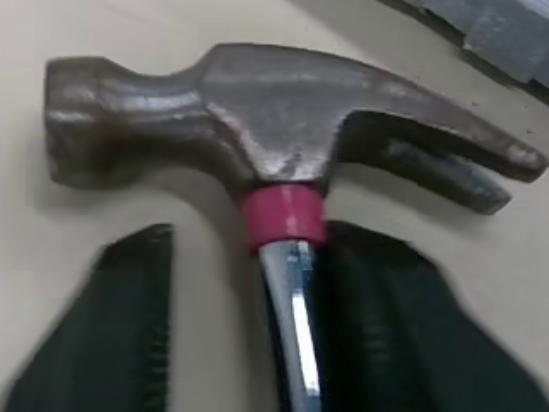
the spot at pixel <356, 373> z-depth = 7.6 centimeters
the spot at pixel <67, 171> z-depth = 9.6 centimeters
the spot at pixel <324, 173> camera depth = 9.6 centimeters
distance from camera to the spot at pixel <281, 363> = 8.6 centimeters
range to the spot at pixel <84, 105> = 9.3 centimeters
